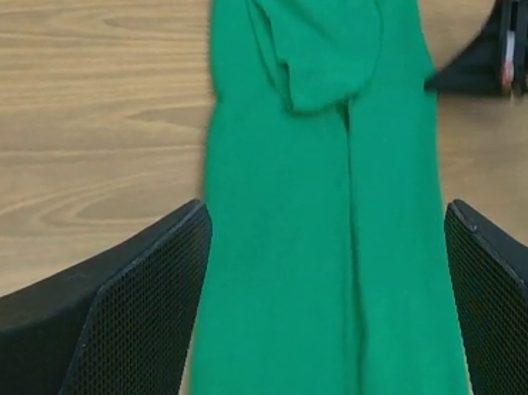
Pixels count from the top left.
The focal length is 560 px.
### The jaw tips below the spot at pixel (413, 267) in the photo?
no

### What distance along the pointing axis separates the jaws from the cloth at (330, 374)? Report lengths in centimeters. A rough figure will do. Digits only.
5

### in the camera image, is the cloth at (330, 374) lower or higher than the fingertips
lower

